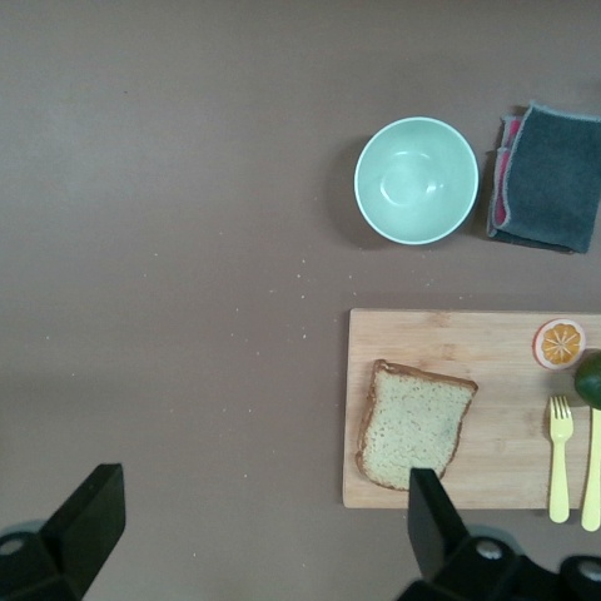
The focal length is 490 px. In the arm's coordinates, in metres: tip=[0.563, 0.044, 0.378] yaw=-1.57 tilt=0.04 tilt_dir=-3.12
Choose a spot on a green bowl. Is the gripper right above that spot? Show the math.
Green bowl: pixel (417, 165)
Spot straight below the gripper: (288, 304)
Gap right in the picture ≈ 0.134 m
Gap up in the picture ≈ 0.146 m
Picture right, in the arm's axes = (cos(yaw), sin(yaw)) = (cos(-1.57), sin(-1.57)) = (0.001, -1.000)
Picture up, in the arm's axes = (-sin(yaw), cos(yaw)) = (1.000, 0.001)
Move = gap right * picture right + gap up * picture up = 0.134 * (0.001, -1.000) + 0.146 * (1.000, 0.001) = (0.146, -0.134) m
New position = tip + move = (0.563, 0.044) + (0.146, -0.134) = (0.709, -0.090) m
Distance to move = sqrt(0.146^2 + (-0.134)^2) = 0.198 m
Lined up (within 0.02 m)? 0.198 >= 0.02, so no
